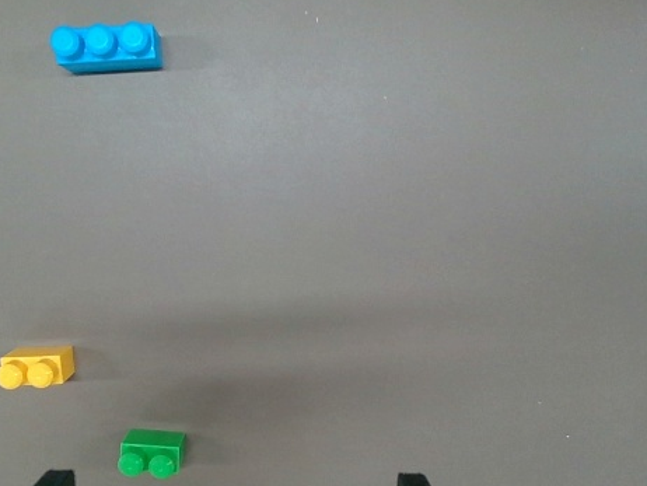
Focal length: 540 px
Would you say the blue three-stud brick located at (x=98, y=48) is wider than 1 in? Yes.
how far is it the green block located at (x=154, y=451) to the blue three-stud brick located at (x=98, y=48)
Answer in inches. 15.9
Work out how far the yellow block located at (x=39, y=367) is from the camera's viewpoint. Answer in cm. 54.7
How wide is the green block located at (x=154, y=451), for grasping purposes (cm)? 6.5
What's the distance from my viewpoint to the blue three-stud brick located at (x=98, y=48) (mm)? 502
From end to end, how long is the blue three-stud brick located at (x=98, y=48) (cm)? 9.7
